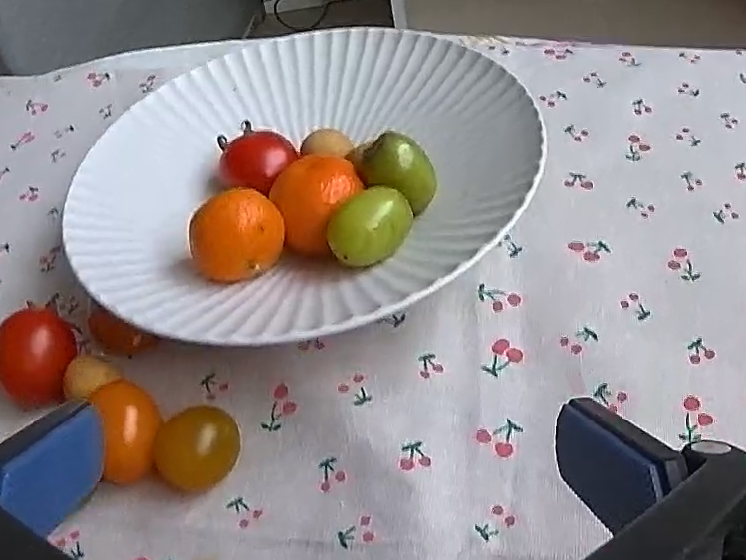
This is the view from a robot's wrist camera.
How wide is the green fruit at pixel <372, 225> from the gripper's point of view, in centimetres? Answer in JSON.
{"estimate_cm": 3.4}
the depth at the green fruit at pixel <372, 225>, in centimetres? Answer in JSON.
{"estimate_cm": 27.9}
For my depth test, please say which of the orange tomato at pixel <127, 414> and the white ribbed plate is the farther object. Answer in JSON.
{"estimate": "white ribbed plate"}
